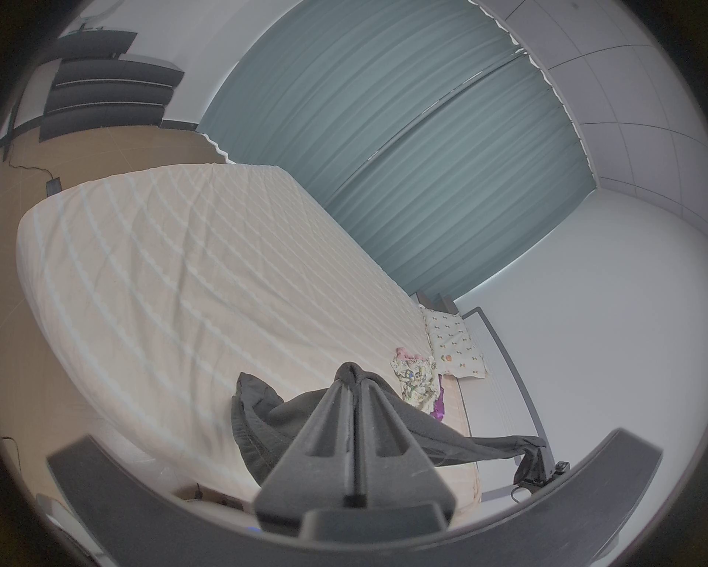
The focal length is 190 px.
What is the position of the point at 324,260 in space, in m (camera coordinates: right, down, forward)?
(-0.138, -0.108, 0.897)

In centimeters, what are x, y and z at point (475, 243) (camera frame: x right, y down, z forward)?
(117.6, -38.7, 163.4)

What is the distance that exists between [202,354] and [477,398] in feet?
4.951

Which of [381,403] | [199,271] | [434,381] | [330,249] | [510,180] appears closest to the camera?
[381,403]

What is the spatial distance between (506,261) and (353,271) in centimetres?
171.1

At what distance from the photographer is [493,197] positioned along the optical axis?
1390 mm

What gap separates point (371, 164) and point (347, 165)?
0.203 metres

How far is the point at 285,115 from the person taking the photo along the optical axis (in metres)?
1.269

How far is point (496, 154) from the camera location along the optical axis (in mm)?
1201

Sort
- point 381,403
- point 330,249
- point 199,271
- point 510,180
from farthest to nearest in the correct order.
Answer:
point 510,180
point 330,249
point 199,271
point 381,403

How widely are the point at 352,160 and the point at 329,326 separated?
1.402 metres

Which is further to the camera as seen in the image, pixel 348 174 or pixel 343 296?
pixel 348 174

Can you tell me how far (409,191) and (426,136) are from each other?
0.484 meters

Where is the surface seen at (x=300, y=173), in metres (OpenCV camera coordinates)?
(-0.471, -0.972, 1.527)

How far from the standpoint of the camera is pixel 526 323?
3.729 ft

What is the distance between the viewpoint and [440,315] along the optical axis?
5.258 ft

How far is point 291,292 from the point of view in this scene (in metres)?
0.606

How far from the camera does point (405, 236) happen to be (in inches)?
67.35

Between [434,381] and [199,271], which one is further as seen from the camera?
[434,381]

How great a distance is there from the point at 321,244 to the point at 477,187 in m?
1.451

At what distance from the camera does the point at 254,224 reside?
0.654m

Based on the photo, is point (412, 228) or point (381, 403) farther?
point (412, 228)

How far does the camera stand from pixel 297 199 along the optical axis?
108.9 centimetres
